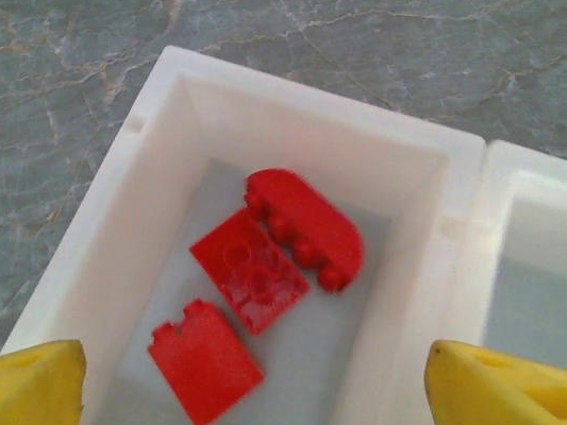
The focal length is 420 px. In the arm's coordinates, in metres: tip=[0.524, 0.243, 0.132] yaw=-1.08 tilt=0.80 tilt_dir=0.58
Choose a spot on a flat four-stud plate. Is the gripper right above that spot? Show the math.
Flat four-stud plate: pixel (249, 270)
Going straight down, the gripper lands at: (276, 357)
Offset right in the picture ≈ -0.010 m
Offset up in the picture ≈ 0.036 m
Picture right, in the arm's axes = (cos(yaw), sin(yaw)) = (cos(-1.08), sin(-1.08)) = (0.471, -0.882)
Picture up, in the arm's axes = (-sin(yaw), cos(yaw)) = (0.882, 0.471)
Move = offset right * picture right + offset up * picture up = -0.010 * (0.471, -0.882) + 0.036 * (0.882, 0.471) = (0.027, 0.026) m
Goal = tip + move = (0.524, 0.243) + (0.027, 0.026) = (0.551, 0.269) m
Length of the move = sqrt(0.027^2 + 0.026^2) = 0.037 m
Lined up (within 0.02 m)? 0.037 >= 0.02, so no
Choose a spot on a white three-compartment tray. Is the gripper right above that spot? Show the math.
White three-compartment tray: pixel (315, 113)
Going straight down, the gripper lands at: (276, 357)
Offset right in the picture ≈ 0.018 m
Offset up in the picture ≈ 0.082 m
Picture right, in the arm's axes = (cos(yaw), sin(yaw)) = (cos(-1.08), sin(-1.08)) = (0.471, -0.882)
Picture up, in the arm's axes = (-sin(yaw), cos(yaw)) = (0.882, 0.471)
Move = offset right * picture right + offset up * picture up = 0.018 * (0.471, -0.882) + 0.082 * (0.882, 0.471) = (0.081, 0.023) m
Goal = tip + move = (0.524, 0.243) + (0.081, 0.023) = (0.605, 0.266) m
Length of the move = sqrt(0.081^2 + 0.023^2) = 0.084 m
Lined up (within 0.02 m)? 0.084 >= 0.02, so no
